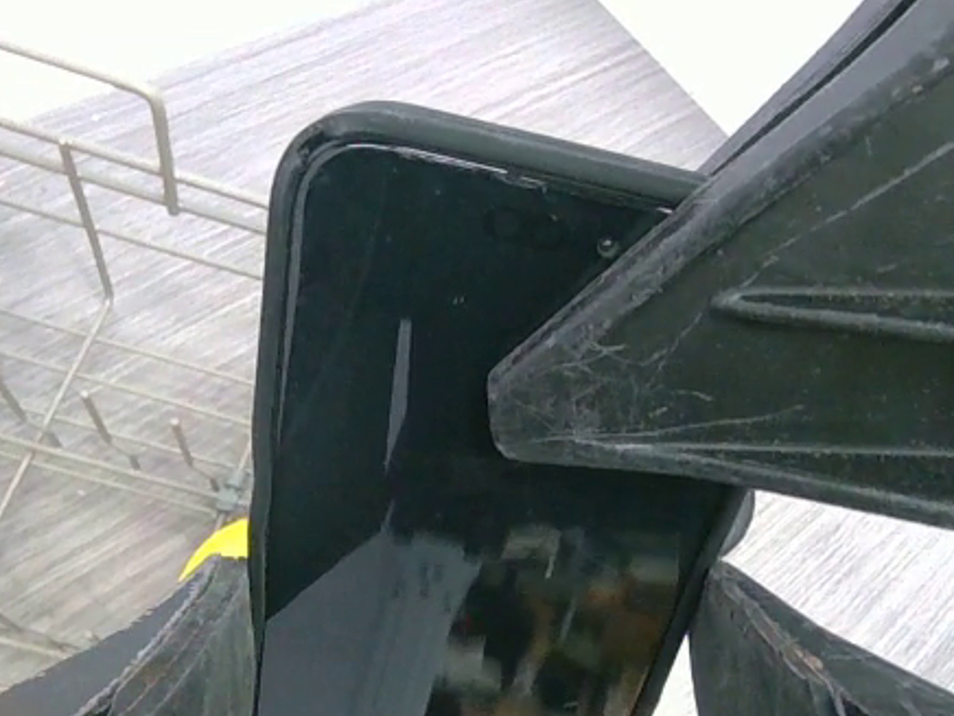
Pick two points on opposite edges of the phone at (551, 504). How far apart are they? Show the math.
Actual span ≈ 7.7 cm
Edge pixels: (254, 480), (745, 520)
Span in the image = √((745 - 254)² + (520 - 480)²) = 493 px
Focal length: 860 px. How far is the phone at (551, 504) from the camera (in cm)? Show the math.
Distance from the camera = focal length × actual span / span in the image = 860 × 7.7 / 493 = 13.4 cm
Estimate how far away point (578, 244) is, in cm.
11.1
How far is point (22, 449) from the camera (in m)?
0.490
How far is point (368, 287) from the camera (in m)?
0.116
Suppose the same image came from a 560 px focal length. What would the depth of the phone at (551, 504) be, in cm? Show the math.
Distance from the camera = focal length × actual span / span in the image = 560 × 7.7 / 493 = 8.7 cm
